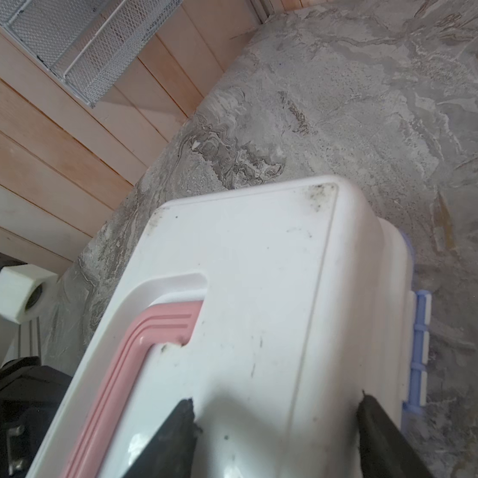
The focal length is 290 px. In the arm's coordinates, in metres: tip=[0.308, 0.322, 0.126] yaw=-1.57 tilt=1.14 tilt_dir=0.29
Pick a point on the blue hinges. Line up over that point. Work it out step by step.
Blue hinges: at (419, 347)
Going straight down, the gripper lands at: (266, 415)
Gap right in the image: about 0.047 m
Gap up in the image: about 0.028 m
Image right, in the arm's axes = (cos(yaw), sin(yaw)) = (cos(-1.57), sin(-1.57)) = (0.001, -1.000)
Image up, in the arm's axes = (-sin(yaw), cos(yaw)) = (1.000, 0.001)
Move = gap right * image right + gap up * image up = 0.047 * (0.001, -1.000) + 0.028 * (1.000, 0.001) = (0.028, -0.047) m
New position = tip + move = (0.308, 0.322) + (0.028, -0.047) = (0.336, 0.275) m
Distance to move = sqrt(0.028^2 + (-0.047)^2) = 0.055 m
Already lined up (within 0.02 m)? 0.055 >= 0.02, so no
